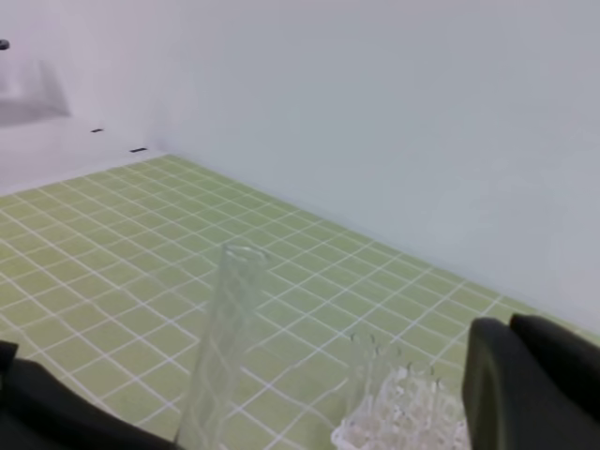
**Question:** What's the depth of the point at <325, 187> in this frame?
**Answer:** ~88.0 centimeters

**Question:** Depth of the point at <555, 27> from the viewer?
**Answer:** ~60.5 centimeters

**Question:** Camera-to-point at <132, 133> range?
**Answer:** ~116.7 centimeters

